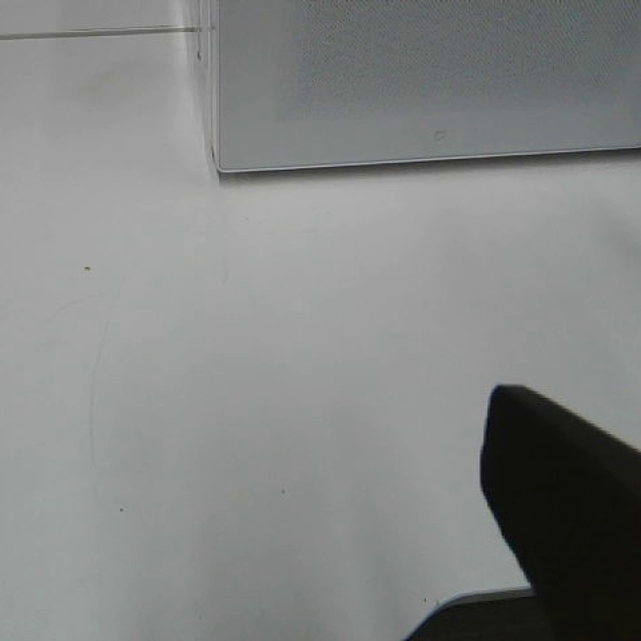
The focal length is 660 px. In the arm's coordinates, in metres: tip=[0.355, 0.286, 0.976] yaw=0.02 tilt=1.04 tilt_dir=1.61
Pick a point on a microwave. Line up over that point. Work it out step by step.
Microwave: at (311, 83)
Going straight down, the gripper lands: below the picture
Gap right in the picture ≈ 0.061 m
Gap up in the picture ≈ 0.360 m
Picture right, in the arm's axes = (cos(yaw), sin(yaw)) = (cos(0.02), sin(0.02)) = (1.000, 0.020)
Picture up, in the arm's axes = (-sin(yaw), cos(yaw)) = (-0.020, 1.000)
Move = gap right · picture right + gap up · picture up = 0.061 · (1.000, 0.020) + 0.360 · (-0.020, 1.000) = (0.054, 0.361) m
New position = tip + move = (0.355, 0.286) + (0.054, 0.361) = (0.409, 0.647) m
Distance to move = √(0.054² + 0.361²) = 0.365 m
Lined up before the move (within 0.02 m)? 0.365 ≥ 0.02, so no
